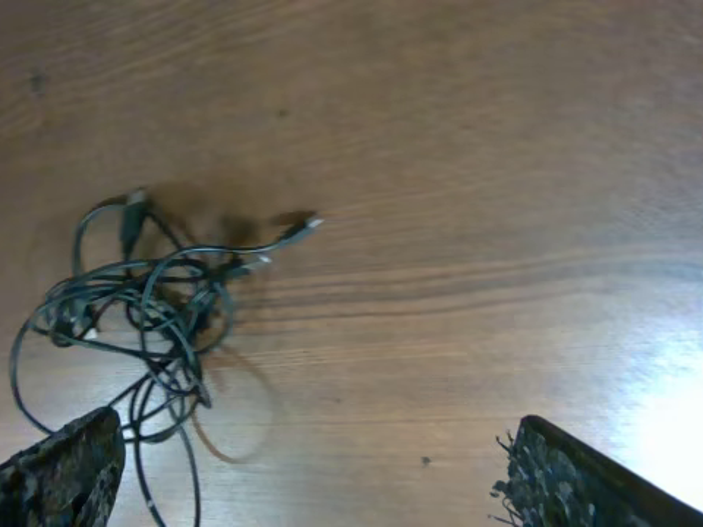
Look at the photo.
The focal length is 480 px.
Operator: How far are the spot at pixel 590,104 and the spot at pixel 198,466 from each other?
[1] 0.351 meters [2] 0.632 meters [3] 0.108 meters [4] 0.194 meters
Robot: 1
Operator: Depth estimate for the spot at pixel 363,215, please.
[1] 0.385 meters [2] 0.272 meters
Robot: 2
Operator: What distance separates the spot at pixel 626,60 from the camera?
[1] 0.313 meters [2] 0.222 meters
Robot: 2
Operator: Is the spot at pixel 590,104 or the spot at pixel 235,347 the nearer one?
[1] the spot at pixel 590,104 [2] the spot at pixel 235,347
Robot: 1
Operator: what depth is the spot at pixel 387,447 at
[1] 0.941 meters [2] 0.311 meters [3] 0.449 meters [4] 0.650 meters
Robot: 2
Operator: How far off is the spot at pixel 198,466 from whoever took this picture?
[1] 0.753 meters [2] 0.358 meters
Robot: 2
Operator: what depth is the spot at pixel 425,208 at
[1] 0.985 meters [2] 0.508 meters [3] 0.136 meters [4] 0.263 meters
Robot: 4
Operator: Please give distance of the spot at pixel 626,60 from the spot at pixel 235,347.
[1] 0.143 meters [2] 0.271 meters
Robot: 2
